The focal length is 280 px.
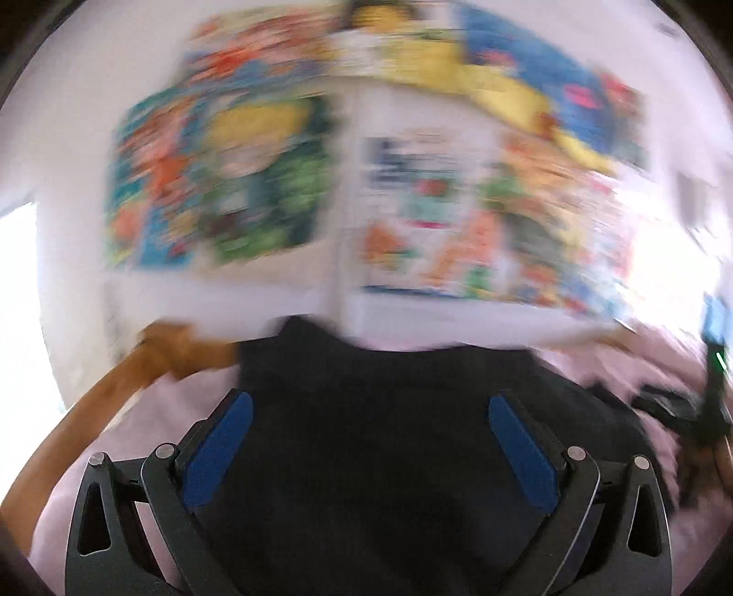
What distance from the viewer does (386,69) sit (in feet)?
1.115

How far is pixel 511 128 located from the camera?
416 mm

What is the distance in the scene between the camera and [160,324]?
1.352ft

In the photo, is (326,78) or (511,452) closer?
(511,452)

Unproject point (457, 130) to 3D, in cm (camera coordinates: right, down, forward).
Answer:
(16.2, -32.1, 41.3)

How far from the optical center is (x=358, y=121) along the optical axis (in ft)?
1.284

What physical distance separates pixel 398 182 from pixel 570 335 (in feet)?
1.924

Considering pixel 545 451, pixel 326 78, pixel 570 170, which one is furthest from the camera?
pixel 570 170

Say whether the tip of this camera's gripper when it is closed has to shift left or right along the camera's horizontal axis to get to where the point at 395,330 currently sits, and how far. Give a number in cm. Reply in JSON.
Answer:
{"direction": "right", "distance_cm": 5.2}

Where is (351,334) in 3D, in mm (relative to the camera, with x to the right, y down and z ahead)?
(-30, 48, 515)

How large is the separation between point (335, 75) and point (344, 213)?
252 millimetres

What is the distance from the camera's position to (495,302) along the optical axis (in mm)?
535

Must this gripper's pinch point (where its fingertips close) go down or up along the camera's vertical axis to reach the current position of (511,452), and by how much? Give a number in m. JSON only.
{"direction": "down", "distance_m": 0.018}

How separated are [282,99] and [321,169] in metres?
0.152

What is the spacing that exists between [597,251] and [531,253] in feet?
0.810

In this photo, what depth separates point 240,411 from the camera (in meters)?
0.103

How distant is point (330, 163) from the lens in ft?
1.348

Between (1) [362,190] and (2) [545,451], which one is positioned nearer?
(2) [545,451]

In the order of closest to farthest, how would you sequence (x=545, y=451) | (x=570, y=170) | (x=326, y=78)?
(x=545, y=451)
(x=326, y=78)
(x=570, y=170)

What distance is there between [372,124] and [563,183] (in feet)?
1.415

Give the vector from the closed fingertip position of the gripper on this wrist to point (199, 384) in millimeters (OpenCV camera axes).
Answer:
(-201, 56, 153)

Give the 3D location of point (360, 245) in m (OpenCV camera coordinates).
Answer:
(-0.012, -0.104, 0.456)

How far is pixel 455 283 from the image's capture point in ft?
1.642

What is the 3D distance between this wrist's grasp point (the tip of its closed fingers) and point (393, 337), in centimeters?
40.2

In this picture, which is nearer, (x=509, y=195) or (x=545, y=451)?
(x=545, y=451)

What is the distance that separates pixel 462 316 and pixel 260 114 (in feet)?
1.733

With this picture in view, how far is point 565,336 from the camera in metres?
0.597
